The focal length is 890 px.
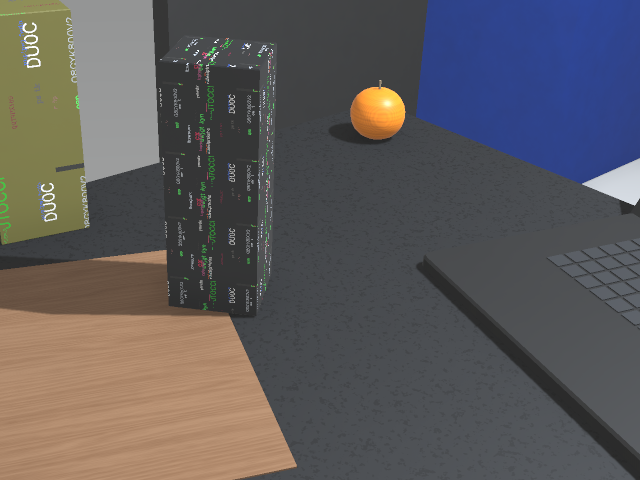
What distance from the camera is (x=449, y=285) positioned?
73.5 cm

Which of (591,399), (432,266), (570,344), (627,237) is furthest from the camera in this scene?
(627,237)

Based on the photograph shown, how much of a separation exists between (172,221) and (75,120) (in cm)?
16.3

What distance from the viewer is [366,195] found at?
89.6 cm

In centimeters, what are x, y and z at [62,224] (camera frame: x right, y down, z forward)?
(-23.0, -1.4, 79.4)

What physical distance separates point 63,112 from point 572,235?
464 mm

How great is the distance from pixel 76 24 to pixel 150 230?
323.3 centimetres

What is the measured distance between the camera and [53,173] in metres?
0.769

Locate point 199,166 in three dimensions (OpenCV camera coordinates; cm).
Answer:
(-8.6, -5.3, 63.8)

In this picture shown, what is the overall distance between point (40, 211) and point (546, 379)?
0.448m

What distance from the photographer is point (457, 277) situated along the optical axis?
0.739 meters

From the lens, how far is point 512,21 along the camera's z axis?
2.364 m

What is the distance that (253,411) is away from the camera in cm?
59.4

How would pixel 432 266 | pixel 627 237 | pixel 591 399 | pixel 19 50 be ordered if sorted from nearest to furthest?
pixel 591 399, pixel 19 50, pixel 432 266, pixel 627 237

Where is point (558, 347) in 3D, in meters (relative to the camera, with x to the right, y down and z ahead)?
(0.176, 0.079, 0.657)

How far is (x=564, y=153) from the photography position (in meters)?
2.437

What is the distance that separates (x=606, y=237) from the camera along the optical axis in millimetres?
814

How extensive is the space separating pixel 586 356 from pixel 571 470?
11.3 cm

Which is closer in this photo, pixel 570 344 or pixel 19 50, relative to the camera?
pixel 570 344

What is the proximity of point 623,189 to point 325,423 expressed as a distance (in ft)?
7.123

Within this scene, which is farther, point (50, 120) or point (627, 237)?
point (627, 237)

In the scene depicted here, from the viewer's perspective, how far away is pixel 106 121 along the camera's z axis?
283.3 cm

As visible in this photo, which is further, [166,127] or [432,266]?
[432,266]
